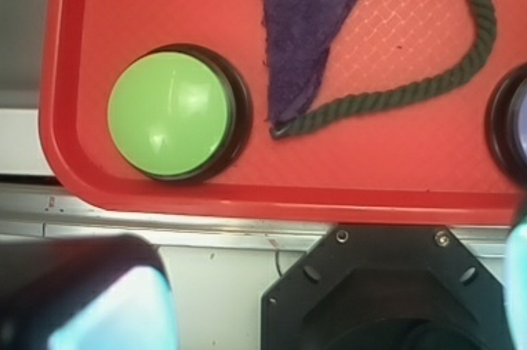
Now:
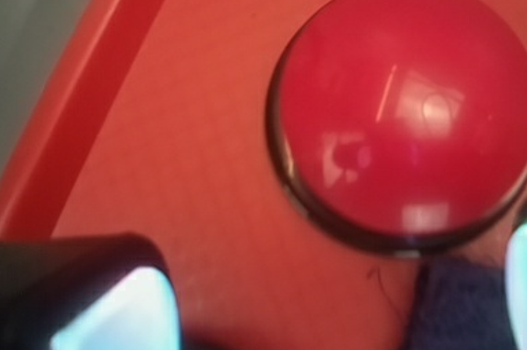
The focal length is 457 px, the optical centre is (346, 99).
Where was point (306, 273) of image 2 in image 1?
[215, 1]
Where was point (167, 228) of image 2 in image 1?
[141, 8]
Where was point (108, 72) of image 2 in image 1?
out of view
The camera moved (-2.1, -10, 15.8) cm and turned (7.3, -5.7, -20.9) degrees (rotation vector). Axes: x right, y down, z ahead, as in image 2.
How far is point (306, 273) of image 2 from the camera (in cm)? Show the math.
In image 1: (215, 1)
Lens distortion: small
Without the rotation = (215, 1) rotated by (-7.3, 5.7, 20.9) degrees = (296, 30)
Disparity in y = 30 - 273 = -243 px
Pixels from centre = 30 - 99 = -69 px
Depth = (focal length · move down - pixels from centre · move ahead) / disparity = (457 · (-10) - (-69) · 15.8) / (-243) = (-4570 - (-1090.2)) / (-243) = -3479.8 / (-243) = 14.3 cm
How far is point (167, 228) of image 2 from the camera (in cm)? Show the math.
In image 1: (141, 8)
Lens distortion: small
Without the rotation = (141, 8) rotated by (-7.3, 5.7, 20.9) degrees = (229, 13)
Disparity in y = 13 - 228 = -215 px
Pixels from centre = 13 - 99 = -86 px
Depth = (focal length · move down - pixels from centre · move ahead) / disparity = (457 · (-10) - (-86) · 15.8) / (-215) = (-4570 - (-1358.8)) / (-215) = -3211.2 / (-215) = 14.9 cm
